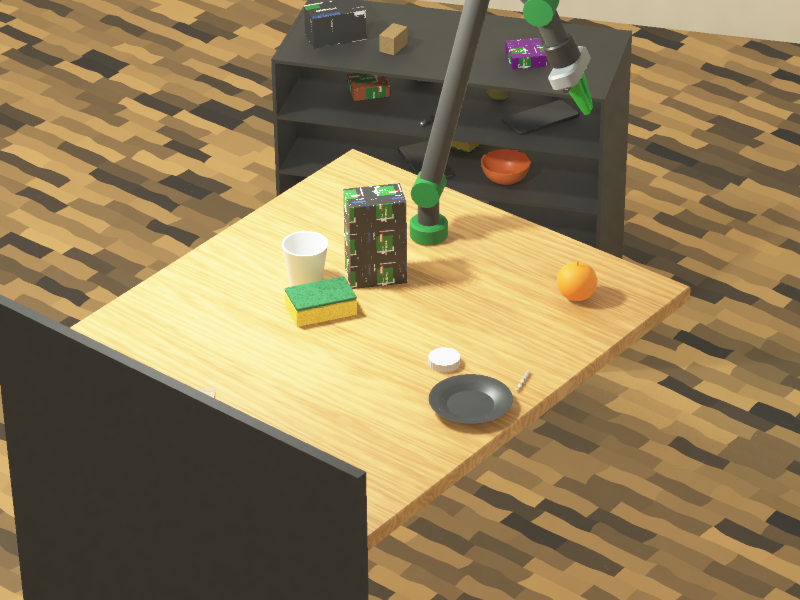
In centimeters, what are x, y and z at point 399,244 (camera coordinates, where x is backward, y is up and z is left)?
(-492.7, 9.7, 0.1)

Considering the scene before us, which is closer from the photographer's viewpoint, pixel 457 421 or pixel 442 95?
pixel 457 421

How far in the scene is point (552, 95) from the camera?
592.8 cm

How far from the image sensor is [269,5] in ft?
25.48

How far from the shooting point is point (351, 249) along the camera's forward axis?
4.92 m

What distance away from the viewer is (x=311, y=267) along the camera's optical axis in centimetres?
491.9

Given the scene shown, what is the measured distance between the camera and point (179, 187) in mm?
6968

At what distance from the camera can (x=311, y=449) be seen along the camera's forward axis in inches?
170.75

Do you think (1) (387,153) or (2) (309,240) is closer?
(2) (309,240)

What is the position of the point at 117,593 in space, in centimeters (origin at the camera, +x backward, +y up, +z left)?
(-484.8, -50.7, 48.8)

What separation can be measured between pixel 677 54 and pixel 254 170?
4.110 feet

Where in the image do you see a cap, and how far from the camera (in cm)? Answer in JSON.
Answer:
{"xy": [444, 359], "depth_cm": 475.4}

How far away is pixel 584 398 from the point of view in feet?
20.38

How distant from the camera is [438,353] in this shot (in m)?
4.77

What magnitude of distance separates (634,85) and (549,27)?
261.8 centimetres

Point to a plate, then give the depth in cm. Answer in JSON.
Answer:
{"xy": [470, 398], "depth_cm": 467.7}

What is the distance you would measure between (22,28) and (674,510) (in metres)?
2.68

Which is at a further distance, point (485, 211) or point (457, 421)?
point (485, 211)

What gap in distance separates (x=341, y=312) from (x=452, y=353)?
0.23 m
